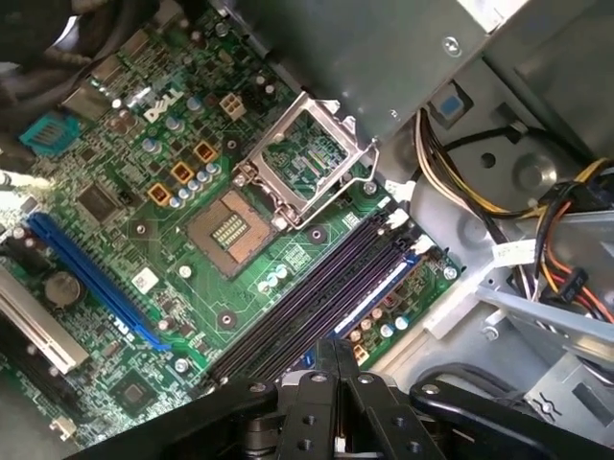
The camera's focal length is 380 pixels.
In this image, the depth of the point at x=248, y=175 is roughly 22 cm.
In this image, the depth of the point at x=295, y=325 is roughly 22 cm.
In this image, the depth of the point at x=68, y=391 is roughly 22 cm.
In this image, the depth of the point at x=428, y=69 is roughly 12 cm.
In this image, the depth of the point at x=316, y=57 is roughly 19 cm.
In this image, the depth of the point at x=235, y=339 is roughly 23 cm.
